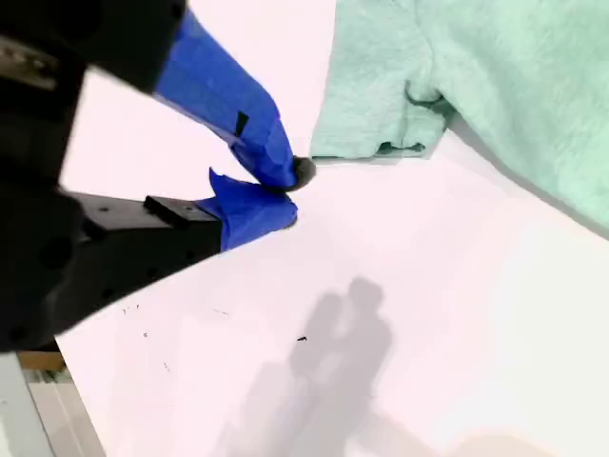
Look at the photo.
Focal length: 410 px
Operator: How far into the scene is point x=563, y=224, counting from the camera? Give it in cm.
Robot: 15.6 cm
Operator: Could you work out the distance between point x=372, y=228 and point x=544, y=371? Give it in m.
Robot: 0.093 m
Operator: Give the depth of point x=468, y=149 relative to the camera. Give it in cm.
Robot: 18.6 cm
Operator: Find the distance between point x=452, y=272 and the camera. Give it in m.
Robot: 0.172 m
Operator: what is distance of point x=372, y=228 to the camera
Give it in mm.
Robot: 201 mm
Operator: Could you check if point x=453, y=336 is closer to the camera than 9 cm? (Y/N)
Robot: N
